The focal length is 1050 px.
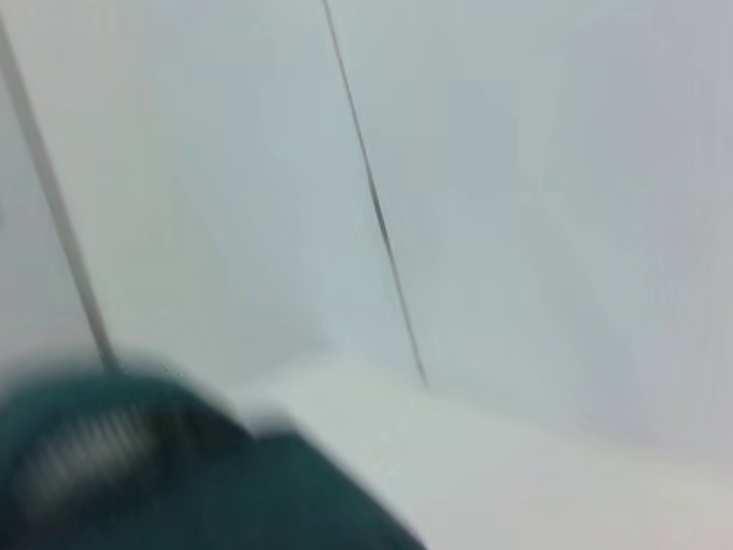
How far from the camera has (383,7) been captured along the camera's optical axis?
27.26 inches

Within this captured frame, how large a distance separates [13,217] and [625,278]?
41.80 inches

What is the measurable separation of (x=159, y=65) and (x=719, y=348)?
0.626 m

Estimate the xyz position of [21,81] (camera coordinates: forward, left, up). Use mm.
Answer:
(1381, 456, 256)

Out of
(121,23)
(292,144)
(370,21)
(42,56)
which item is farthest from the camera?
(42,56)

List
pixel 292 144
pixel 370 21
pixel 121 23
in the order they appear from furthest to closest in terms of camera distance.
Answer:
pixel 121 23
pixel 292 144
pixel 370 21

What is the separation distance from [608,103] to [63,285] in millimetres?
1085

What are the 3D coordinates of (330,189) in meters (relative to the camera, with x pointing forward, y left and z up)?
(0.831, 0.028, 0.067)

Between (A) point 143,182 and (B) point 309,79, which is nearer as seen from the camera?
(B) point 309,79

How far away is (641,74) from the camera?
1.787 ft

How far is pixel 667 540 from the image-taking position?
0.608m

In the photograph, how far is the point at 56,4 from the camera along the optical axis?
3.835 feet

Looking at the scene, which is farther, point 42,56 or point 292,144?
point 42,56

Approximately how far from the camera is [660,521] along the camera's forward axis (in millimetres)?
628

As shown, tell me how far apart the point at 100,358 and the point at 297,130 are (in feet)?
2.640

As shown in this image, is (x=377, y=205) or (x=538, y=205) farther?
(x=377, y=205)

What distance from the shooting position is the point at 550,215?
0.637 metres

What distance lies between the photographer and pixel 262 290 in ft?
3.286

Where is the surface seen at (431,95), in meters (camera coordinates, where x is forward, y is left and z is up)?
(0.686, -0.042, 0.116)

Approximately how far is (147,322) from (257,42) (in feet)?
1.865

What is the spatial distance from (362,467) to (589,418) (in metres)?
0.190

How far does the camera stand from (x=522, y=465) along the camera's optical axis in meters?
0.731

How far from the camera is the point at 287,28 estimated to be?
79.7 centimetres
